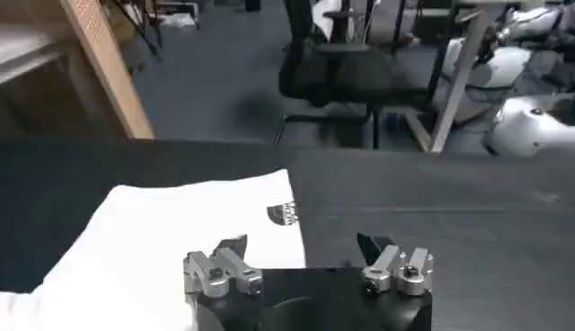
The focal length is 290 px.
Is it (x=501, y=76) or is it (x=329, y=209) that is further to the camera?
(x=501, y=76)

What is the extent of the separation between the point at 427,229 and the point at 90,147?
15.87 inches

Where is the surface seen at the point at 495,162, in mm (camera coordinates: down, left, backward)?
(-8, -231, -326)

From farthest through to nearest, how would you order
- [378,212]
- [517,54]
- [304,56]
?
[517,54], [304,56], [378,212]

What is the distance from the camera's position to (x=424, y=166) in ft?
1.063

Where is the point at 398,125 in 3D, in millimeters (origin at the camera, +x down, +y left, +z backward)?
(-301, -744, -2003)

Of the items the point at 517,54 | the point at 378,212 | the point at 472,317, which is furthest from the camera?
the point at 517,54

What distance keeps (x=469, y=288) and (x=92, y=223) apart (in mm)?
324

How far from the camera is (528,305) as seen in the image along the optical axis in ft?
0.665

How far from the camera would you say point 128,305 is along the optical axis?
0.209 metres

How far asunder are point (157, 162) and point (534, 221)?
0.388m

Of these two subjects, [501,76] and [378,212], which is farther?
[501,76]

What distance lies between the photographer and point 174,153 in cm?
35.7

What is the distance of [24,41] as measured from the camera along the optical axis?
2.624 ft

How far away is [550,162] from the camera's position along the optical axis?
1.064 feet

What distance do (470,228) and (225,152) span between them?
0.268 m

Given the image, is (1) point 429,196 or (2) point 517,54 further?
(2) point 517,54

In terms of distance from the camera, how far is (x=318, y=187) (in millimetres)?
302

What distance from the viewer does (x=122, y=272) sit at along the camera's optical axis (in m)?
0.232

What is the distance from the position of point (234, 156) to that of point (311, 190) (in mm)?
106

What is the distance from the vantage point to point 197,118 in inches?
84.32

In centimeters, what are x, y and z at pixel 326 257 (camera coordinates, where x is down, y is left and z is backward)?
(7.1, -3.0, -23.8)

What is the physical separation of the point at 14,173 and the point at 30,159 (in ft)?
0.085
